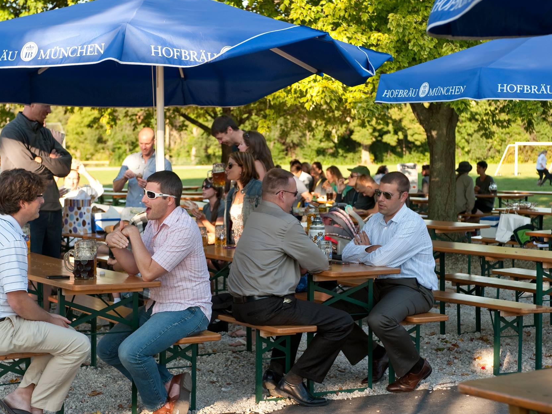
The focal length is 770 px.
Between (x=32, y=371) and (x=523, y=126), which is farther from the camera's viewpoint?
(x=523, y=126)

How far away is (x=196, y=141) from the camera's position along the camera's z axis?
7750 centimetres

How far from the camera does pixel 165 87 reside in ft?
25.2

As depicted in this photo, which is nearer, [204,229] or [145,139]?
[204,229]

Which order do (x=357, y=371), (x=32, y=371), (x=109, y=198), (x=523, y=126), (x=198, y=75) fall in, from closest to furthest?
(x=32, y=371) < (x=357, y=371) < (x=198, y=75) < (x=523, y=126) < (x=109, y=198)

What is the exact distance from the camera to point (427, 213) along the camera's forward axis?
1409cm

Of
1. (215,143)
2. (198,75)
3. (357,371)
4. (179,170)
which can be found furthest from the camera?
(215,143)

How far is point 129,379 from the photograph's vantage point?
506 cm

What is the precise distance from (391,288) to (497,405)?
1.08 m

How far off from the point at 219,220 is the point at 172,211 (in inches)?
67.3

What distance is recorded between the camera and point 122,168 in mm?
7931

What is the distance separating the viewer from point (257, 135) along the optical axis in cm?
624

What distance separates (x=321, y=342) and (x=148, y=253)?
52.0 inches

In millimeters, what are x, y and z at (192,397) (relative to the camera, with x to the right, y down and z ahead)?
(-528, 1207, 4873)

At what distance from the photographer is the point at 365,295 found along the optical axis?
232 inches

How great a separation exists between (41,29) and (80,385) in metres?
2.48

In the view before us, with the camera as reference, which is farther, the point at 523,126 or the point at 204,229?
the point at 523,126

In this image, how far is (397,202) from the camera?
5.66 metres

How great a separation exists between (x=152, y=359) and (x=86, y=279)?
0.62 meters

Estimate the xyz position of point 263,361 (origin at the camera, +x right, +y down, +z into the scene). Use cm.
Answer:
(-10, 124, 619)

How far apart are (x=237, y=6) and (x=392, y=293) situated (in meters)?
10.1

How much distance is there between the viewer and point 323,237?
561 cm

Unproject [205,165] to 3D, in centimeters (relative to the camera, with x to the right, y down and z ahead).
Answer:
(-685, -401, 7525)
